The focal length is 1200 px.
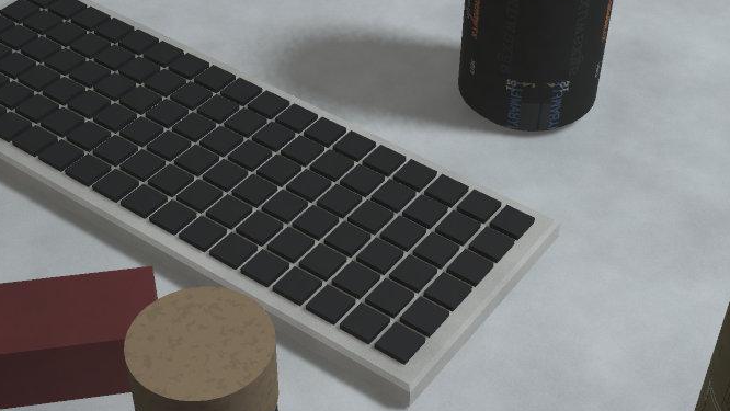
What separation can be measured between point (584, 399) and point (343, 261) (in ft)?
0.41

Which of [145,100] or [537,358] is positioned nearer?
[537,358]

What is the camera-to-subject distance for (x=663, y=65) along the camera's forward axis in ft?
2.30

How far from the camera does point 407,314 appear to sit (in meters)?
0.53

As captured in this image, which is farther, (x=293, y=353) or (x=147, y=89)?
(x=147, y=89)

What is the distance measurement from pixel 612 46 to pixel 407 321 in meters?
0.27

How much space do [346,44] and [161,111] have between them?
13.1 centimetres

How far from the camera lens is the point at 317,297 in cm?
54.0

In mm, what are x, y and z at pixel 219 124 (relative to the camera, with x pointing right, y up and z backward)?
(-76, 43, -634)

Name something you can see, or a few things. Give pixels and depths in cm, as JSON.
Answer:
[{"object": "block", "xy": [56, 337], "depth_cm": 49.8}, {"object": "keyboard", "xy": [231, 182], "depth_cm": 59.6}]

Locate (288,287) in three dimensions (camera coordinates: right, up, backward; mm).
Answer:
(-34, -37, -544)

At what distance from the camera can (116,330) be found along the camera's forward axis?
50.1 cm

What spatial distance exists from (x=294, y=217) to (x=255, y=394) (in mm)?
347

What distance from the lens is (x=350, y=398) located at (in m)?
0.52

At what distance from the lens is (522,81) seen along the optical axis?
626mm

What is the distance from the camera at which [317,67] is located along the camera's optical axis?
0.69 meters

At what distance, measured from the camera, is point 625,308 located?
1.837ft
